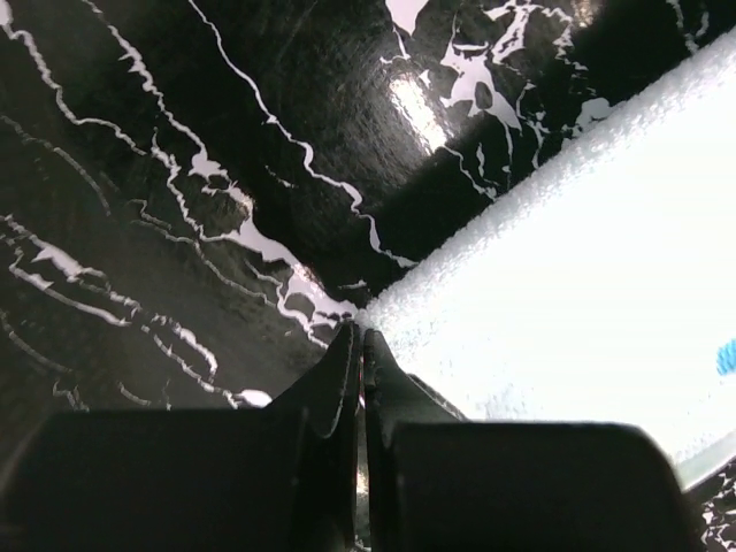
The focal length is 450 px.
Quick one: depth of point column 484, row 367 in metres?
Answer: Approximately 0.205 m
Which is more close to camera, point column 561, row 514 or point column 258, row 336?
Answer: Point column 561, row 514
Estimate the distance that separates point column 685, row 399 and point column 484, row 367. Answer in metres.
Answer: Approximately 0.119 m
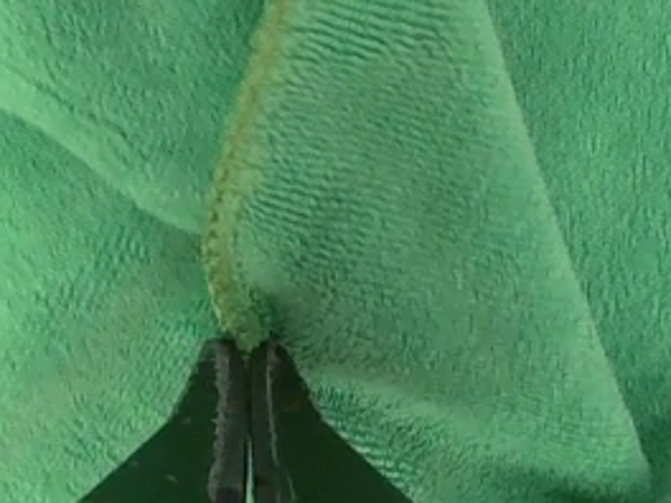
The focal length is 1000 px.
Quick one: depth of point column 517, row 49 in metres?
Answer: Approximately 0.143 m
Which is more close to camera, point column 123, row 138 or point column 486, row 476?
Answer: Point column 123, row 138
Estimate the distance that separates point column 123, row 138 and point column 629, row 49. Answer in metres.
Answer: Approximately 0.073 m
